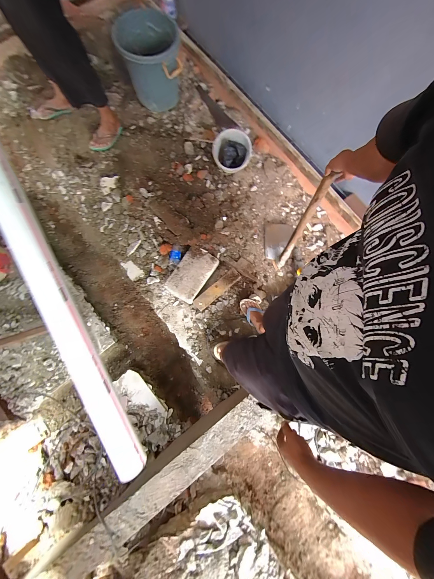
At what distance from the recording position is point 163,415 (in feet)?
4.073

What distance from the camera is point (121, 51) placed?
50.88 inches

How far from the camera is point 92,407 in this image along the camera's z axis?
0.725m

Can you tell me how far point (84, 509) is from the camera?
106.4 cm

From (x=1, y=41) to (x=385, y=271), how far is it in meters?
2.614

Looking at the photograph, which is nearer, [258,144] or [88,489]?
[88,489]

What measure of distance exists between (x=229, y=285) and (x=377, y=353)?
117.2 centimetres

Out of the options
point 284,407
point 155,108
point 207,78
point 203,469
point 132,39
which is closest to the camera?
point 284,407

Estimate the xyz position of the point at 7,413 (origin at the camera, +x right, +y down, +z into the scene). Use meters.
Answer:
(-1.146, 0.678, 1.186)

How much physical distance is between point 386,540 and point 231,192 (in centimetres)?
163.5

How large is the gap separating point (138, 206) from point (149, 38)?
0.988 metres

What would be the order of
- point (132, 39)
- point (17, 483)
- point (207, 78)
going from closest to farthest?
point (17, 483)
point (132, 39)
point (207, 78)

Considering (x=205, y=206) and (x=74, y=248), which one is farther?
(x=74, y=248)

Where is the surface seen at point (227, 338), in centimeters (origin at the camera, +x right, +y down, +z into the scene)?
(6.5, 29.4, 130.4)

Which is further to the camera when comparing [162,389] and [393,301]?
[162,389]

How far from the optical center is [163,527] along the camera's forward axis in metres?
1.198

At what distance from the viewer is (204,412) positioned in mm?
1431

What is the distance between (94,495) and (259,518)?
92.1 centimetres

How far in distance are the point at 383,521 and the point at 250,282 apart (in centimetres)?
118.0

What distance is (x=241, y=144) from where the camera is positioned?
4.894ft

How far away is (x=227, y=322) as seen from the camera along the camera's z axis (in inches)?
52.02

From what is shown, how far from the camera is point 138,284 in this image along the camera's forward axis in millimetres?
1370

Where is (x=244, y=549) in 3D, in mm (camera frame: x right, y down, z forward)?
(136, 1307, 1090)
